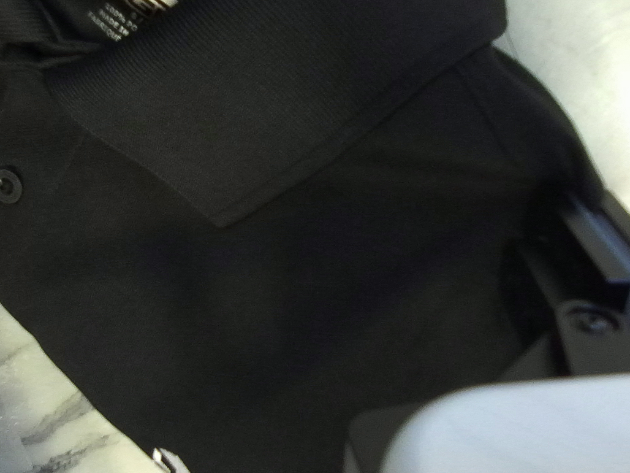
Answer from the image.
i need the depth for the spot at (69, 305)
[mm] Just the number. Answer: 224
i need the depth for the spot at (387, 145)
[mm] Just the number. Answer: 180
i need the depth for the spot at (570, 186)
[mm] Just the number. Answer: 151
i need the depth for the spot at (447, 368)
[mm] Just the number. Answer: 187
